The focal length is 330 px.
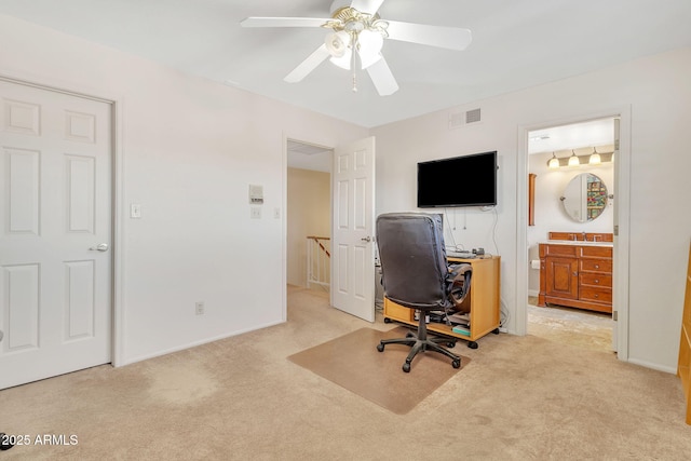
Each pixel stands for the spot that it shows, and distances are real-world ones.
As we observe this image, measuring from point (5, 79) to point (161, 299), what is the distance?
175 cm

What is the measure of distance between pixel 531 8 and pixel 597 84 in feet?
4.24

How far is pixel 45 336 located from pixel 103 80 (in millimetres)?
1839

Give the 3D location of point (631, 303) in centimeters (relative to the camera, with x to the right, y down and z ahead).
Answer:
(225, 58, 256)

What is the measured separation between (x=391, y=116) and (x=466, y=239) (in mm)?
1718

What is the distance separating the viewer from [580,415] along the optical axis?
6.00ft

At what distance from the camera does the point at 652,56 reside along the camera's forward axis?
2.46 m

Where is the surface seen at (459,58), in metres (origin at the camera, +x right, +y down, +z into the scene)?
(0.88, -1.33, 2.52)

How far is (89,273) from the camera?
237cm

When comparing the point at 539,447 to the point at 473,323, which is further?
the point at 473,323

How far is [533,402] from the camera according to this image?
1.96m

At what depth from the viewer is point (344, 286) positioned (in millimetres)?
3904

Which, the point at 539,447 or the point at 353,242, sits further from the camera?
the point at 353,242

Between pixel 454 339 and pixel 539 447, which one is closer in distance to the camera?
pixel 539 447

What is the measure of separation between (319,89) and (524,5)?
5.85 ft

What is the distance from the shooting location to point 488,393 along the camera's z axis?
2.05 meters

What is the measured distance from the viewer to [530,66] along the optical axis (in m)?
2.63

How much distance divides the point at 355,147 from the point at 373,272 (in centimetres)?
144

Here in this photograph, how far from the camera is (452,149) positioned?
360cm

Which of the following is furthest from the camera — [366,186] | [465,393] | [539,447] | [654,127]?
[366,186]

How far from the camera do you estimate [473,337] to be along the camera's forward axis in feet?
9.36

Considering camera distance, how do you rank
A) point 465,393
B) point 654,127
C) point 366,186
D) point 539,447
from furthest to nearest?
point 366,186, point 654,127, point 465,393, point 539,447

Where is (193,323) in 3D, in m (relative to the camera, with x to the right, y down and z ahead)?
(-1.32, 0.81, 2.84)
